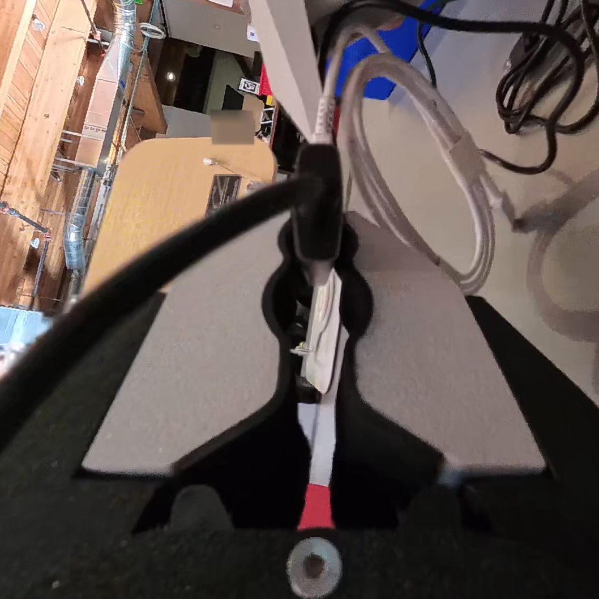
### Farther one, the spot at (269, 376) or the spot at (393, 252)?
the spot at (393, 252)

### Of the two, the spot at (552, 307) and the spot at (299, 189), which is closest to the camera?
the spot at (299, 189)

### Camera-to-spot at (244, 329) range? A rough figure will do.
3 inches

